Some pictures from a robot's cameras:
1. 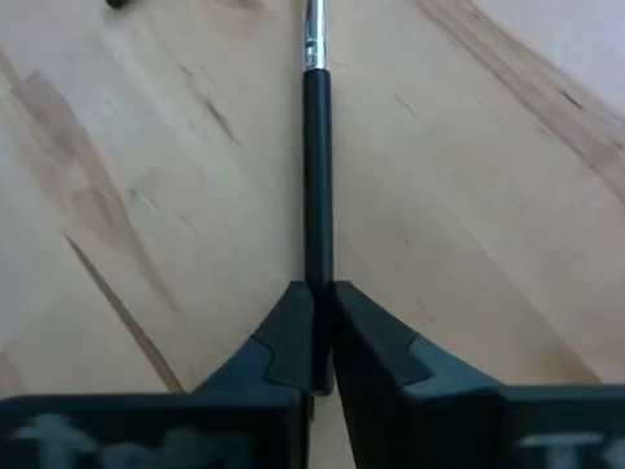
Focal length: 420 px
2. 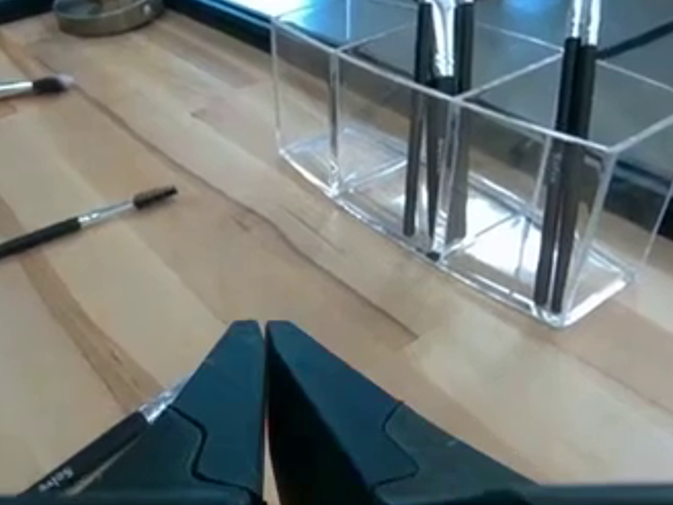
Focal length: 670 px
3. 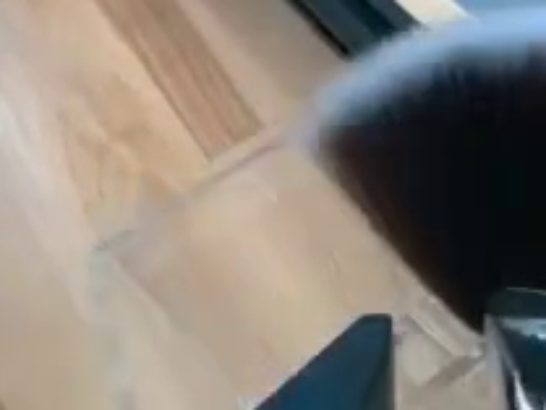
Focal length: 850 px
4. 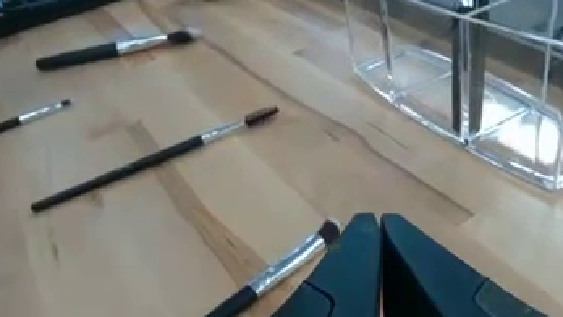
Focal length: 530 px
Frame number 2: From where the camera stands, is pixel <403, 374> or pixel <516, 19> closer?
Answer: Going with pixel <403, 374>.
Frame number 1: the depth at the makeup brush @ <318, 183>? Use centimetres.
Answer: The makeup brush @ <318, 183> sits about 9.5 cm away.
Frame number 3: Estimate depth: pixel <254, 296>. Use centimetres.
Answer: The camera is 23.5 cm from pixel <254, 296>.
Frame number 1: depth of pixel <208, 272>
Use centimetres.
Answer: Roughly 9.7 cm.
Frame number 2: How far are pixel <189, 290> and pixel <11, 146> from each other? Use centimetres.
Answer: It's about 18.9 cm.
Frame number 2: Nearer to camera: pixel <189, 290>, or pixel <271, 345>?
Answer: pixel <271, 345>
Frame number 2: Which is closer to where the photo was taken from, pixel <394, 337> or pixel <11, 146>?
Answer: Pixel <394, 337> is closer.
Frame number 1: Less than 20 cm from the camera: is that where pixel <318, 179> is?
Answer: yes
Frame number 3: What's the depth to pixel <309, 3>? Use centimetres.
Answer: Roughly 28.2 cm.
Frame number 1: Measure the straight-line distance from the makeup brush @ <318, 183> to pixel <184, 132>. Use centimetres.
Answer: Somewhere around 3.5 cm.
